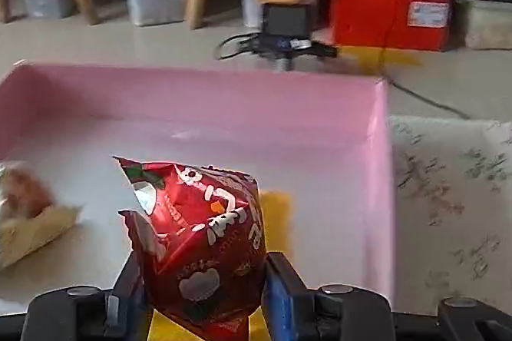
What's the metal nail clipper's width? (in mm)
metal nail clipper not visible

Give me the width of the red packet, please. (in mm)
29 millimetres

